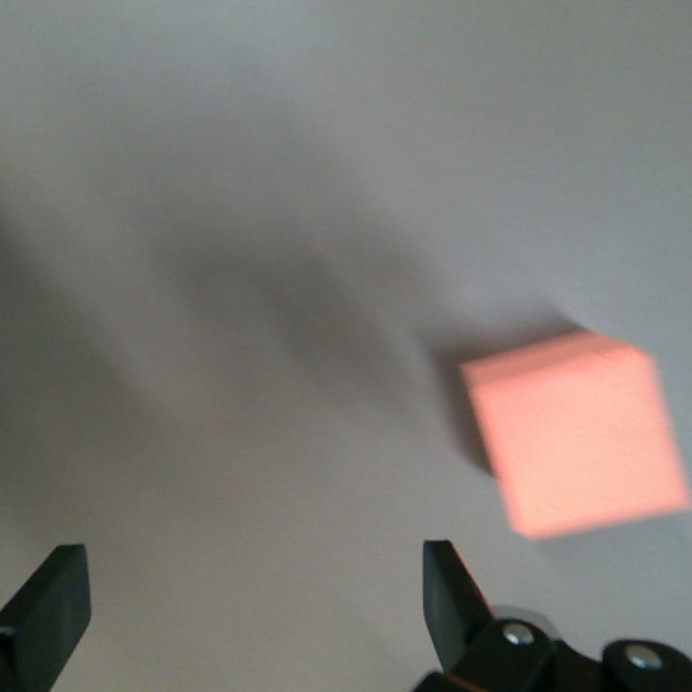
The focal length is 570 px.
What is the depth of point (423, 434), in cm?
28.0
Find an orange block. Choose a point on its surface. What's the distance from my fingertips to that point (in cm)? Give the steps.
Where the fingertips would meet: pixel (256, 548), depth: about 16.4 cm
Orange block: pixel (573, 419), depth: about 21.1 cm
Forward = object depth - fingertip depth = 21.1 - 16.4 = 4.7 cm
Right of the fingertips: about 11.5 cm
Down from the fingertips: about -3.1 cm
Distance = sqrt(forward^2 + right^2 + down^2) = sqrt(4.7^2 + 11.5^2 + (-3.1)^2) = 12.8 cm
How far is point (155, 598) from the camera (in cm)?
32.1
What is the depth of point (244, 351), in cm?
29.6
